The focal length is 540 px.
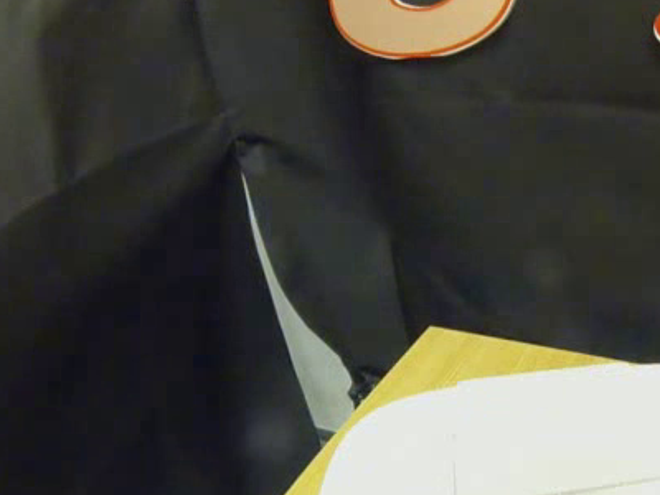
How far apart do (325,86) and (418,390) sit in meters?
0.490

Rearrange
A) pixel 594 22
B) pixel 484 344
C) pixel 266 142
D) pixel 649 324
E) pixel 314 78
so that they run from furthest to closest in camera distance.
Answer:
pixel 266 142
pixel 314 78
pixel 484 344
pixel 649 324
pixel 594 22

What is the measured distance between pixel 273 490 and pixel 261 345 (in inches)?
13.75

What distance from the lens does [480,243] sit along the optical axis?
64.4 cm

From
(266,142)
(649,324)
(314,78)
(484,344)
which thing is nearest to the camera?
(649,324)

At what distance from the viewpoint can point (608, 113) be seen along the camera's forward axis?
1.492 feet

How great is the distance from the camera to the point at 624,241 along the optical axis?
500mm

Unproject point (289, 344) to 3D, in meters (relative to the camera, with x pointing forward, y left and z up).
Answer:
(1.040, 0.084, -0.206)

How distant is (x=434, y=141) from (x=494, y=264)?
19.4cm

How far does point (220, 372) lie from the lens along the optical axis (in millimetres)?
899

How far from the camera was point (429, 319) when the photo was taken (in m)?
0.802

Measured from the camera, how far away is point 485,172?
1.939 ft

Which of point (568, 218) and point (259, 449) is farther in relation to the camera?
point (259, 449)

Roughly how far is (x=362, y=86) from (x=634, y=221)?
40.2 cm

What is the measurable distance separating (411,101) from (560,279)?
31.0cm

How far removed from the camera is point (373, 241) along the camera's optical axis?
0.834m

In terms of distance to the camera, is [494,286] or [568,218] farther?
[494,286]

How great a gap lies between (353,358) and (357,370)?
0.113 ft

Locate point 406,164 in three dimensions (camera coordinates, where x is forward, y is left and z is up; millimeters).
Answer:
(677, -91, 121)

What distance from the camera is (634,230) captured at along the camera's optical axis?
48.5 cm

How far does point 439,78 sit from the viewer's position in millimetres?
582

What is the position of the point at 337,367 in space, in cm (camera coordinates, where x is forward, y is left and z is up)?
(101.7, -1.0, -25.8)

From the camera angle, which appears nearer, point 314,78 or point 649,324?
point 649,324
